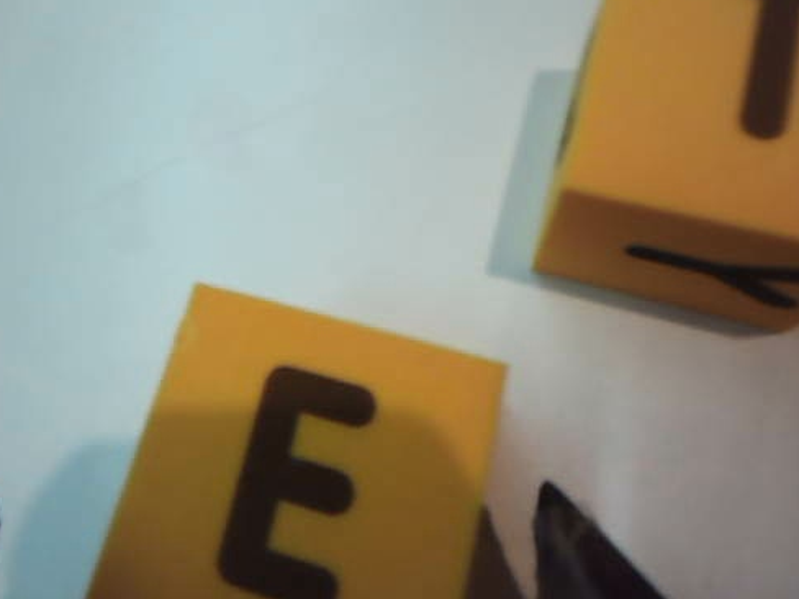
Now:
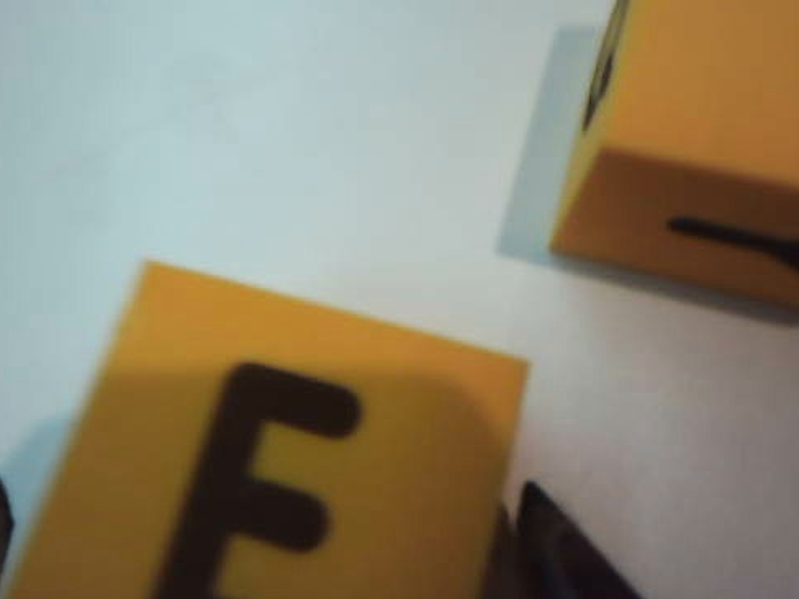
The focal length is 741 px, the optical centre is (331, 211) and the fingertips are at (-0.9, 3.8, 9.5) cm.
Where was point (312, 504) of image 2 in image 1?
[340, 478]
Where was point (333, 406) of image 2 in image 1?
[353, 401]
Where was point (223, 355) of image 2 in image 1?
[264, 361]
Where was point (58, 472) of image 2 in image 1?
[135, 456]
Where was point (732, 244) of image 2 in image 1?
[681, 267]
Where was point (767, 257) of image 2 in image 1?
[711, 278]
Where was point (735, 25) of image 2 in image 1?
[673, 86]
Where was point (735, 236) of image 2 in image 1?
[682, 261]
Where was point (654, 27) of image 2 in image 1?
[606, 88]
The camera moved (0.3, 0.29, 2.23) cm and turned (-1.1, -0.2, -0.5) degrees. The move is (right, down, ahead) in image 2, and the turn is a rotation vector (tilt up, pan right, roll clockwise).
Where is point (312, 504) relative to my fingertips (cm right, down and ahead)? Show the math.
Same point in image 1: (340, 478)
Lens distortion: small
Without the rotation = (340, 478) rotated by (1.1, 0.2, 0.5) degrees = (340, 462)
Disparity in y = 462 - 504 = -42 px
Pixels from centre = 462 - 211 = 251 px
Depth = (focal length * move down - pixels from centre * move ahead) / disparity = (741 * 0.29 - 251 * 2.23) / (-42) = (214.89 - 559.73) / (-42) = -344.84 / (-42) = 8.2 cm
Right of the camera = (x - centre x) * depth / focal length = (312 - 331) * 8.2 / 741 = -0.2 cm
Down from the camera = (y - centre y) * depth / focal length = (504 - 211) * 8.2 / 741 = 3.2 cm
From the fingertips = (right, down, depth) - fingertips = (-0.2, 3.2, 8.2) - (-0.9, 3.8, 9.5) = (0.7, -0.6, -1.3) cm
Between the fingers? maybe
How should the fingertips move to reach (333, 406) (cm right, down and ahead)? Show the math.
Same point in image 1: (353, 401)
Lens distortion: small
Without the rotation = (353, 401) rotated by (1.1, 0.2, 0.5) degrees = (354, 386)
Disparity in x = 354 - 333 = 21 px
Pixels from centre = 354 - 331 = 23 px
Depth = (focal length * move right - pixels from centre * move ahead) / disparity = (741 * 0.3 - 23 * 2.23) / 21 = (222.3 - 51.29) / 21 = 171.01 / 21 = 8.1 cm
Right of the camera = (x - centre x) * depth / focal length = (333 - 331) * 8.1 / 741 = 0.0 cm
Down from the camera = (y - centre y) * depth / focal length = (406 - 211) * 8.1 / 741 = 2.1 cm
From the fingertips = (right, down, depth) - fingertips = (0.0, 2.1, 8.1) - (-0.9, 3.8, 9.5) = (0.9, -1.7, -1.4) cm
Between the fingers? no
